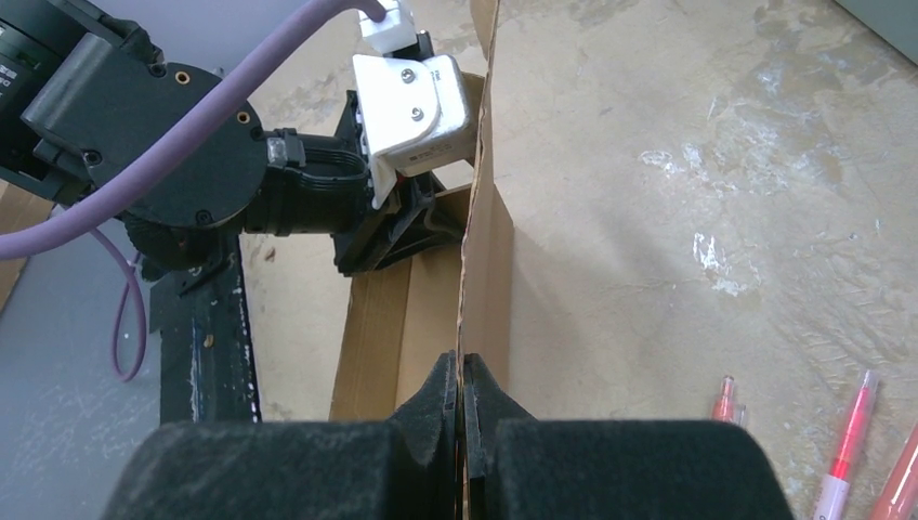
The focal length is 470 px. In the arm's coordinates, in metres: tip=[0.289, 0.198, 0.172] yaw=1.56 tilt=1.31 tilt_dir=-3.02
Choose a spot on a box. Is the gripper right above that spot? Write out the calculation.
Box: at (429, 308)
Spot straight below the gripper: (581, 421)
Gap right in the picture ≈ -0.105 m
Gap up in the picture ≈ 0.088 m
Picture right, in the arm's axes = (cos(yaw), sin(yaw)) = (cos(1.56), sin(1.56)) = (0.011, 1.000)
Picture up, in the arm's axes = (-sin(yaw), cos(yaw)) = (-1.000, 0.011)
Move = gap right · picture right + gap up · picture up = -0.105 · (0.011, 1.000) + 0.088 · (-1.000, 0.011) = (-0.089, -0.104) m
New position = tip + move = (0.289, 0.198) + (-0.089, -0.104) = (0.200, 0.094) m
Distance to move = √((-0.089)² + (-0.104)²) = 0.137 m
Lined up (within 0.02 m)? 0.137 ≥ 0.02, so no
